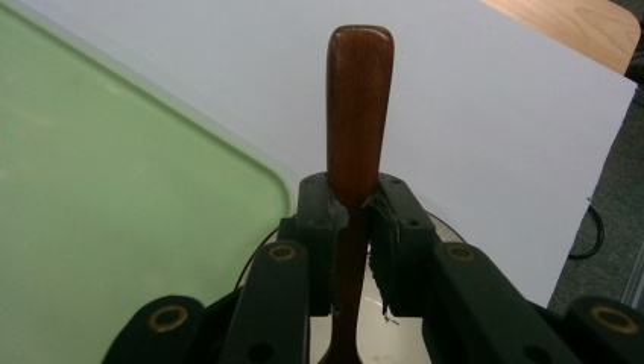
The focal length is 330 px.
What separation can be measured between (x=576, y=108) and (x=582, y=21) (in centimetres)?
11.4

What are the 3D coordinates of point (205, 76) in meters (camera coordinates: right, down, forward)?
(-0.096, -0.087, 0.273)

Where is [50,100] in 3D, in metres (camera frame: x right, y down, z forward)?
(-0.212, -0.063, 0.257)

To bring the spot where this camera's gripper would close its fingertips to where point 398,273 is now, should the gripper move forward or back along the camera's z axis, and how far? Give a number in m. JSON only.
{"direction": "back", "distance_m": 0.036}

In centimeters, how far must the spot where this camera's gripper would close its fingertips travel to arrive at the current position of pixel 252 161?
15.4

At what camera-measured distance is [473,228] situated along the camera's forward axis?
26.0 centimetres

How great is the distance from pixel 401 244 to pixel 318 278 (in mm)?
21

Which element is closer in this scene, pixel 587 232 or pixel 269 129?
pixel 269 129

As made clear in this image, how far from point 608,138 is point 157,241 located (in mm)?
379

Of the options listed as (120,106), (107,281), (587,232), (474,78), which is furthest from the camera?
(587,232)

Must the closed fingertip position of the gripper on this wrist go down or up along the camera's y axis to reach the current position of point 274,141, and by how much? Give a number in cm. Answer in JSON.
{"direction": "up", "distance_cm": 3.8}

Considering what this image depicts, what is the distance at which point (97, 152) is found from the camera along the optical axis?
251 mm

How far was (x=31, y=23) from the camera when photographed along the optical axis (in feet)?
0.871

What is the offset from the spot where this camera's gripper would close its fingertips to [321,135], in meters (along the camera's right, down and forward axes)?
(-0.009, -0.044, 0.156)

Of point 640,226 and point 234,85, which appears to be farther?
point 640,226

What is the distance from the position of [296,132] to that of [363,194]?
18.2cm

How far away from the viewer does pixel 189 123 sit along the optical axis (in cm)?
25.7

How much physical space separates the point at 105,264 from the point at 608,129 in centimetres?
42.0

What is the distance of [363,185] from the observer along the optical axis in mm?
93

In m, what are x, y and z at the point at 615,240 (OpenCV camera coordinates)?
(0.841, 0.168, 0.936)

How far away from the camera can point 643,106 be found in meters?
1.032

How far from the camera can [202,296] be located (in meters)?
0.233

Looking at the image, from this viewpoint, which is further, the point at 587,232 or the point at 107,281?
the point at 587,232

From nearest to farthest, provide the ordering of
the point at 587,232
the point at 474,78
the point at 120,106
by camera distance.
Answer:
the point at 120,106 → the point at 474,78 → the point at 587,232

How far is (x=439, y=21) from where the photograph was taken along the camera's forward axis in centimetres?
29.8

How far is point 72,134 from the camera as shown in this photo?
25.2 cm

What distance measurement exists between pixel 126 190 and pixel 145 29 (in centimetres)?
14.0
